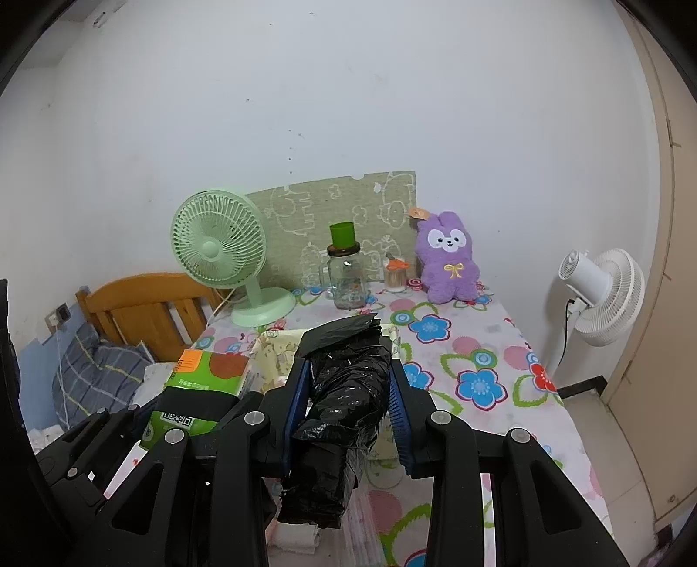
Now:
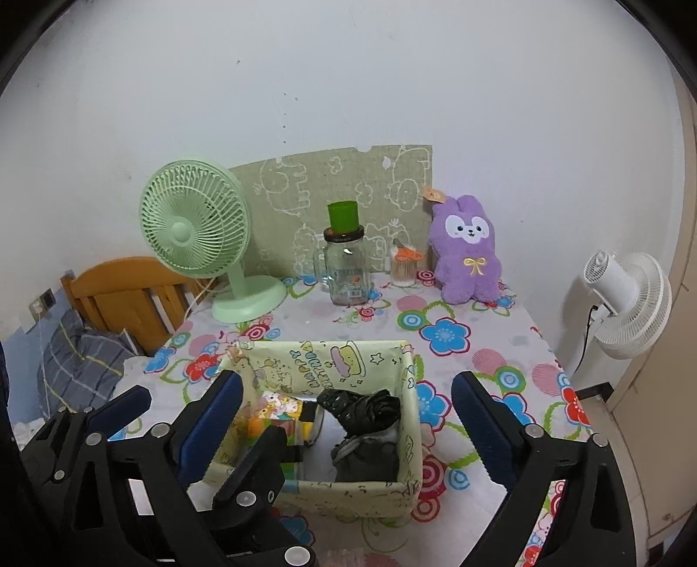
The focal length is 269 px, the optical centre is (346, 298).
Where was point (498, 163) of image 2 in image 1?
[473, 181]
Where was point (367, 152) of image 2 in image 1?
[360, 179]
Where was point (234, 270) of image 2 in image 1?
[252, 282]
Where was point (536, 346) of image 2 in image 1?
[508, 332]
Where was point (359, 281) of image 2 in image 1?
[358, 288]
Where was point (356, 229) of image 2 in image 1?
[354, 244]
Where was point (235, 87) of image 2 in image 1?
[246, 123]
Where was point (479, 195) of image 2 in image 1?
[458, 211]
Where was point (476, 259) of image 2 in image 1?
[455, 265]
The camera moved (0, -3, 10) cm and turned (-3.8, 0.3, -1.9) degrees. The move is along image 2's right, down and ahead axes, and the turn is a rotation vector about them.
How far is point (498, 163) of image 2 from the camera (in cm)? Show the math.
In image 1: (473, 181)
Lens distortion: too large to triangulate
Depth by eye ≈ 46.0 cm
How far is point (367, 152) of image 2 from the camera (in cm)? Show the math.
In image 1: (360, 179)
Lens distortion: too large to triangulate
Depth by eye ≈ 48.9 cm
